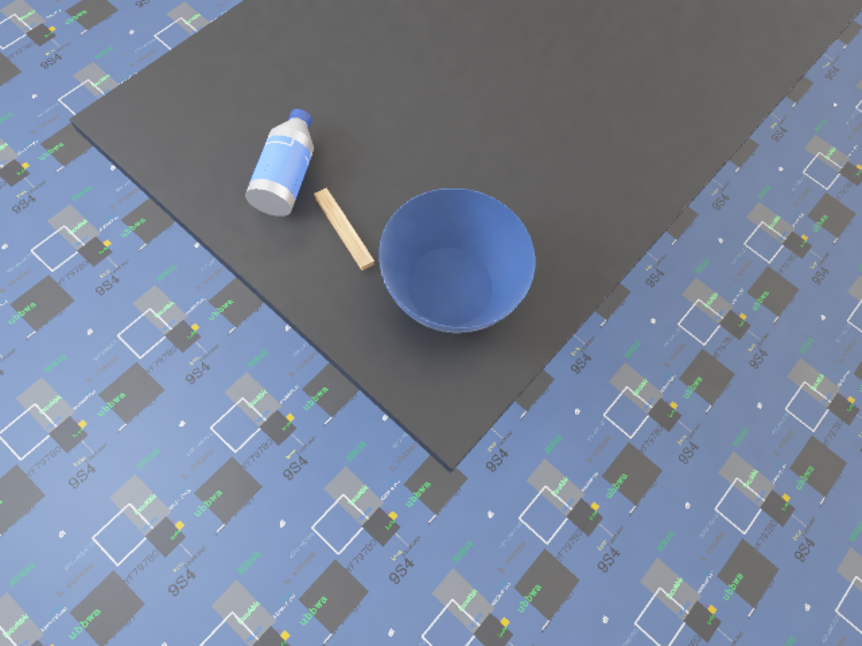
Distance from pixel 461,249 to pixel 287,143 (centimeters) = 26.8
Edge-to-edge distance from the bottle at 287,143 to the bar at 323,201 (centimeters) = 2.1
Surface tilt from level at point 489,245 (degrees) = 59
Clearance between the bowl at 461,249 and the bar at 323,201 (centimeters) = 3.5
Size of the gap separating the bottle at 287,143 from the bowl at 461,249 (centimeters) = 14.3
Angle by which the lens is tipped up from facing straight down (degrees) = 23
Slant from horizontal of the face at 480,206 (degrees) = 75
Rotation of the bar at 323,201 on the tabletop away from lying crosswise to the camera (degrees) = 58
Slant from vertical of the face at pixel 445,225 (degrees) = 29
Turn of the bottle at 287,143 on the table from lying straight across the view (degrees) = 77
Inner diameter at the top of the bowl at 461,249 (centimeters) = 18.8
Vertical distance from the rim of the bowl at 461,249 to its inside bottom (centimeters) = 8.7
